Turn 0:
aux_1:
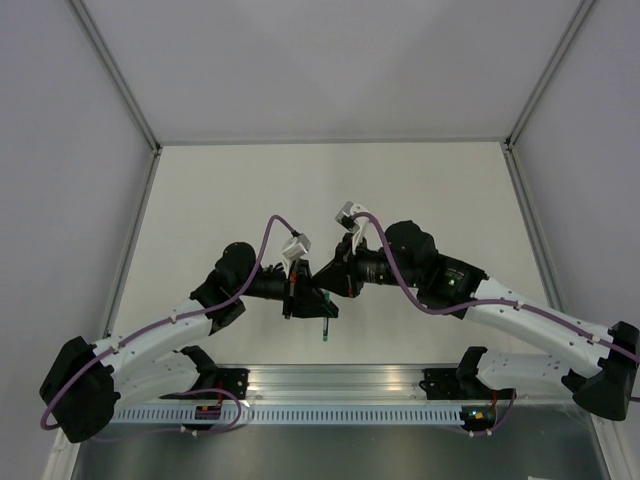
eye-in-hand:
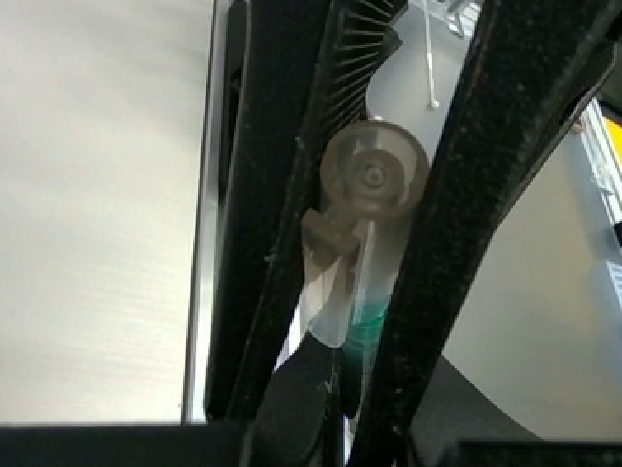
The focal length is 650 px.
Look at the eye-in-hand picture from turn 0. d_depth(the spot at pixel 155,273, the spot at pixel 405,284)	32.8 cm
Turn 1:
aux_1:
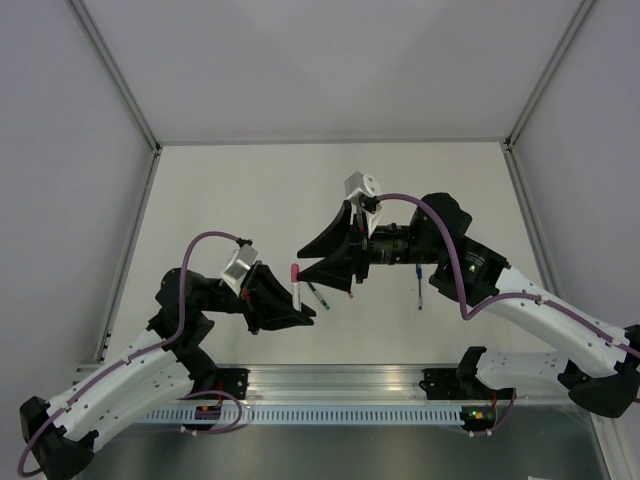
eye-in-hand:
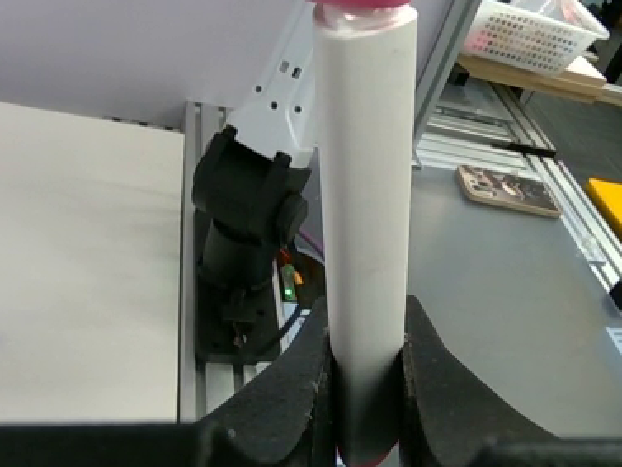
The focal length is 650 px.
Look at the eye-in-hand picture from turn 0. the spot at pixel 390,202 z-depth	6.7 cm
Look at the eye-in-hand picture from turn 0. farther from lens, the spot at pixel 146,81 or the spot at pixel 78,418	the spot at pixel 146,81
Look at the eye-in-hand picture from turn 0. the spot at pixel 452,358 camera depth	48.5 cm
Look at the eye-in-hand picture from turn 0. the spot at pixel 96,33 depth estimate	45.8 cm
